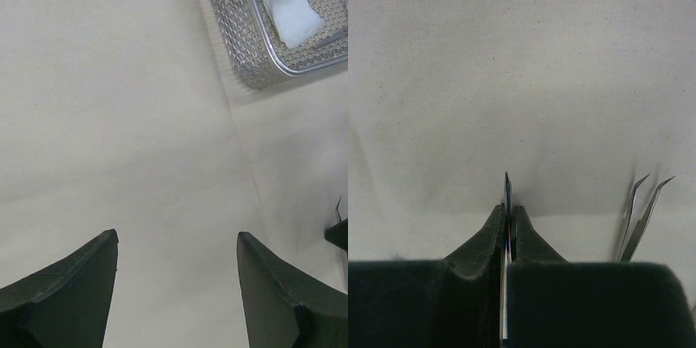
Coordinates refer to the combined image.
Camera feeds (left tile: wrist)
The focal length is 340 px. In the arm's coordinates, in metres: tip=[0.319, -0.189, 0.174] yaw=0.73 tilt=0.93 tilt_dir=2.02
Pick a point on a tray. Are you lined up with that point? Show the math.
Tray: pixel (259, 54)
Going straight down, the gripper lands at: (122, 218)
Gap right in the picture ≈ 0.102 m
Gap up in the picture ≈ 0.135 m
Picture right, in the arm's axes = (cos(yaw), sin(yaw)) = (cos(0.73), sin(0.73)) = (0.745, 0.667)
Picture up, in the arm's axes = (-sin(yaw), cos(yaw)) = (-0.667, 0.745)
Move = gap right * picture right + gap up * picture up = 0.102 * (0.745, 0.667) + 0.135 * (-0.667, 0.745) = (-0.014, 0.169) m
Goal = tip + move = (0.319, -0.189) + (-0.014, 0.169) = (0.305, -0.020) m
Length of the move = sqrt((-0.014)^2 + 0.169^2) = 0.170 m
Lined up (within 0.02 m)? 0.170 >= 0.02, so no
